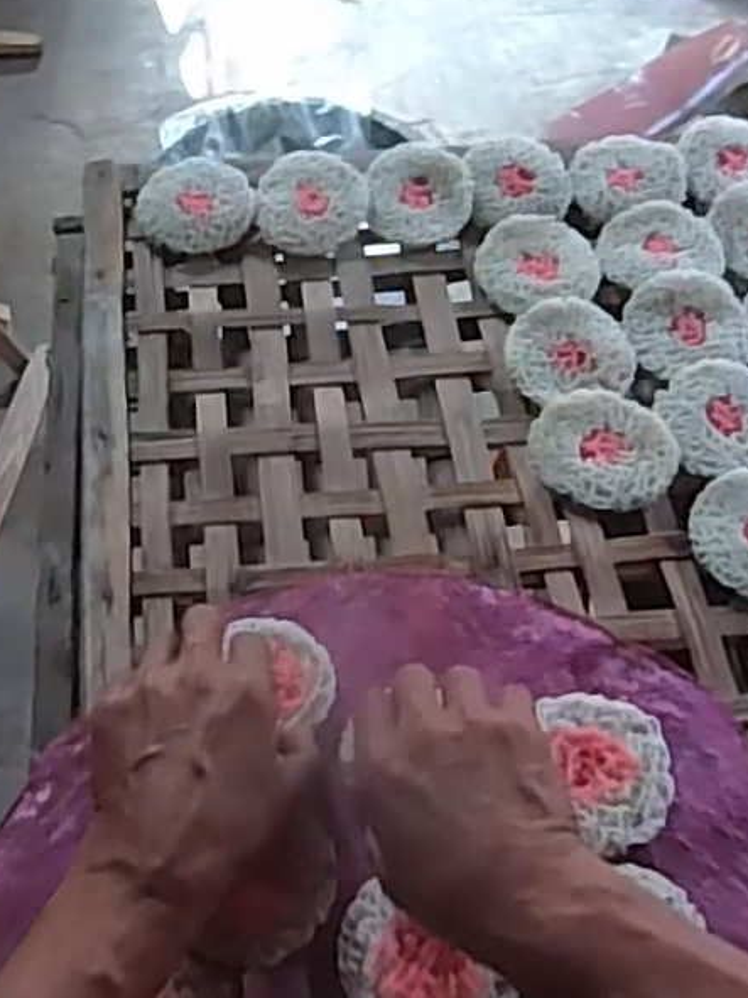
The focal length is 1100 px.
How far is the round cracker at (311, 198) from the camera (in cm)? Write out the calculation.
Opposite edges: (255, 203), (368, 203)
Physical size ≈ 7.7 cm
Apparent size = 368 - 255 = 113 px
Depth = focal length · physical size / apparent size = 1100 · 7.7 / 113 = 75.0 cm
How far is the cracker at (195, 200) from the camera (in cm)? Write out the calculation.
Opposite edges: (133, 208), (256, 207)
Physical size ≈ 8.4 cm
Apparent size = √((256 - 133)² + (208 - 207)²) = 123 px
Depth = focal length · physical size / apparent size = 1100 · 8.4 / 123 = 75.1 cm
